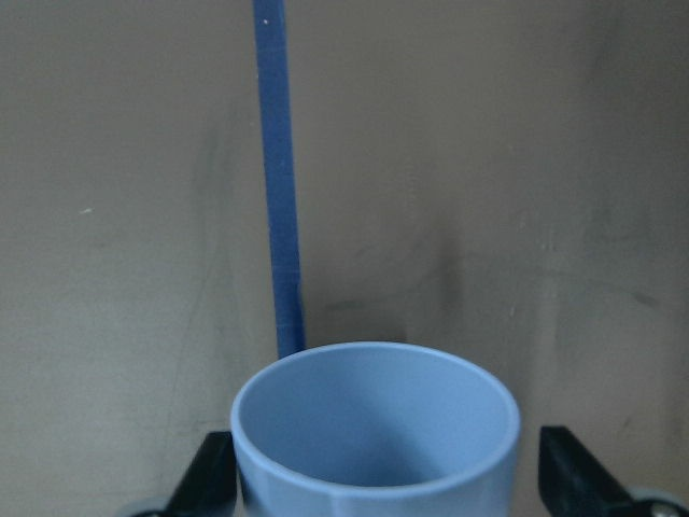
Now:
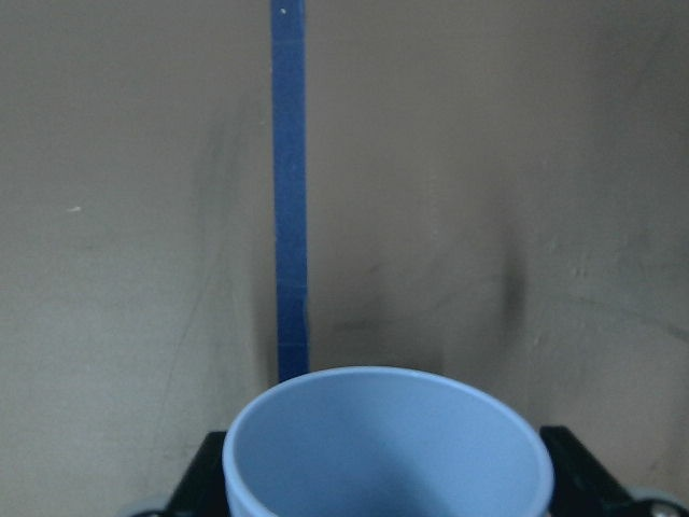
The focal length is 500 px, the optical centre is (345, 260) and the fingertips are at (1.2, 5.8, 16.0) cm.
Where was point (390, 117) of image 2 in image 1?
[369, 114]
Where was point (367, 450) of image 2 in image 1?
[360, 416]
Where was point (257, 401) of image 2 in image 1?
[260, 374]
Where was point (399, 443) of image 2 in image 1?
[389, 408]
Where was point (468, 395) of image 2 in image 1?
[449, 363]
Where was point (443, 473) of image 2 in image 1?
[429, 434]
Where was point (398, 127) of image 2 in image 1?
[377, 123]
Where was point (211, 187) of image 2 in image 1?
[208, 185]
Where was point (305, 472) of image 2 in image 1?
[305, 438]
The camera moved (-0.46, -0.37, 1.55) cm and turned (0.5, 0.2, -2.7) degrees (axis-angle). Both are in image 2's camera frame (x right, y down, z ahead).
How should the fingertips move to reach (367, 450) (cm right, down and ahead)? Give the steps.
Same point in image 1: (360, 416)
Lens distortion: small
With the camera's turn undone = (360, 416) rotated by (-0.5, -0.2, 2.7) degrees = (351, 421)
Shift in y = 421 - 450 = -29 px
Pixels from centre = 421 - 260 = 161 px
Depth = (focal length * move down - pixels from centre * move ahead) / shift = (500 * (-0.37) - 161 * 1.55) / (-29) = (-185 - 249.55) / (-29) = -434.55 / (-29) = 15.0 cm
Right of the camera = (x - centre x) * depth / focal length = (367 - 345) * 15.0 / 500 = 0.7 cm
Down from the camera = (y - centre y) * depth / focal length = (450 - 260) * 15.0 / 500 = 5.7 cm
Offset = (right, down, depth) - fingertips = (0.7, 5.7, 15.0) - (1.2, 5.8, 16.0) = (-0.5, -0.1, -1.0) cm
Between the fingers? yes
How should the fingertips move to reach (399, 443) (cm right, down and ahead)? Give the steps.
Same point in image 1: (389, 408)
Lens distortion: small
With the camera's turn undone = (389, 408) rotated by (-0.5, -0.2, 2.7) degrees = (380, 415)
Shift in y = 415 - 443 = -28 px
Pixels from centre = 415 - 260 = 155 px
Depth = (focal length * move down - pixels from centre * move ahead) / shift = (500 * (-0.37) - 155 * 1.55) / (-28) = (-185 - 240.25) / (-28) = -425.25 / (-28) = 15.2 cm
Right of the camera = (x - centre x) * depth / focal length = (399 - 345) * 15.2 / 500 = 1.6 cm
Down from the camera = (y - centre y) * depth / focal length = (443 - 260) * 15.2 / 500 = 5.6 cm
Offset = (right, down, depth) - fingertips = (1.6, 5.6, 15.2) - (1.2, 5.8, 16.0) = (0.4, -0.2, -0.8) cm
Between the fingers? yes
